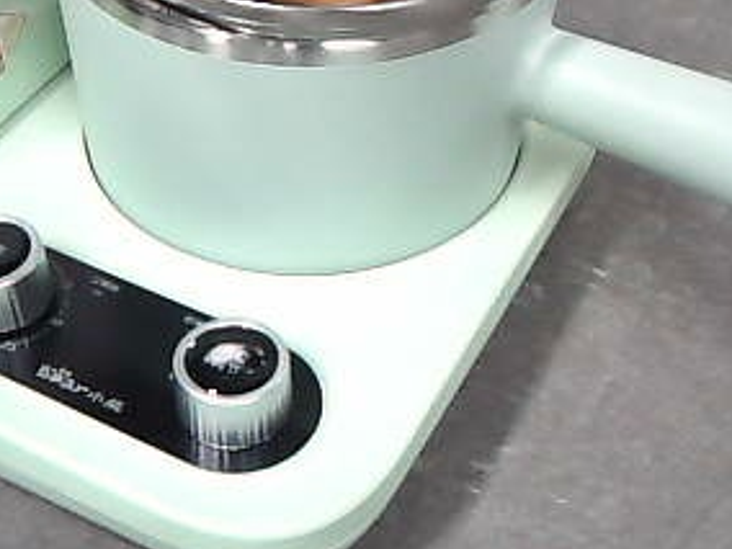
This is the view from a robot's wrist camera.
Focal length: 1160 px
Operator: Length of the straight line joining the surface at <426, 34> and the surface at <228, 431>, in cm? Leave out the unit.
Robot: 11.9
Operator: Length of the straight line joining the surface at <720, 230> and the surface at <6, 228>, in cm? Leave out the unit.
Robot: 27.9
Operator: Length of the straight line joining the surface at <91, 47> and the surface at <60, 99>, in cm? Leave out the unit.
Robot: 8.4
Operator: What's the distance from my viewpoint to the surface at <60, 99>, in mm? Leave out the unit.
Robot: 422
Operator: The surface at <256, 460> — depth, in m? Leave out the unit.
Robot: 0.318
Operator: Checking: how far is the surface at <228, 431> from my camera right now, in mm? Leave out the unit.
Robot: 315
